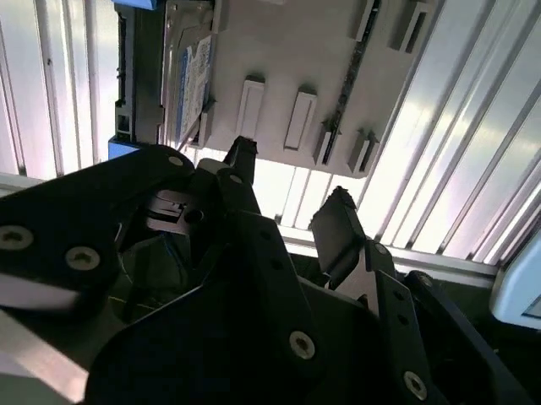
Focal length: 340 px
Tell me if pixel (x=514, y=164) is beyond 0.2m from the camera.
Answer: Yes.
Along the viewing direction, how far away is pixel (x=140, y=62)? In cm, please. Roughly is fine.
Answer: 15
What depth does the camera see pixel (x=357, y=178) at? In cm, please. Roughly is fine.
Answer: 33
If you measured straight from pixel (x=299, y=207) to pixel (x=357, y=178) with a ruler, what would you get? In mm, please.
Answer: 73
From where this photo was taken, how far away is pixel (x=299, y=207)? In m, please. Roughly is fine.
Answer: 0.37
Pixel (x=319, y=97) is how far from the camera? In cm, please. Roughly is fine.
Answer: 30
